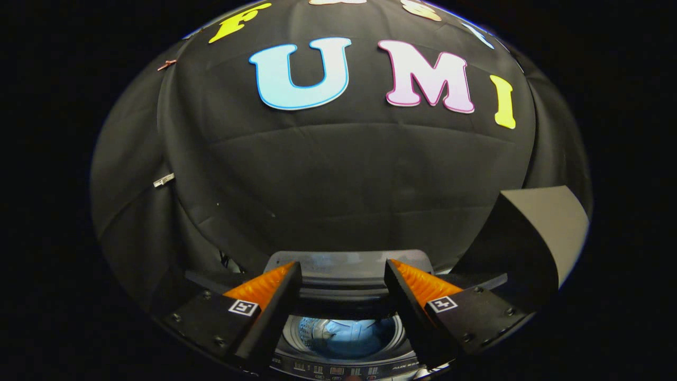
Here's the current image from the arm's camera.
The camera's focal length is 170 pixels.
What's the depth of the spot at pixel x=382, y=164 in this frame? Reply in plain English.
The estimated depth of the spot at pixel x=382, y=164 from the camera is 57.8 cm.

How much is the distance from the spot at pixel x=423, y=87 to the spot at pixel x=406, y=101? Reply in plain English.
Between the spot at pixel x=423, y=87 and the spot at pixel x=406, y=101, the distance is 9.8 cm.

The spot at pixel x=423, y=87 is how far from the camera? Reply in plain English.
Relative to the camera, the spot at pixel x=423, y=87 sits at a depth of 41.5 cm.

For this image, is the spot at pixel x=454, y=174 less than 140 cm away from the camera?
yes

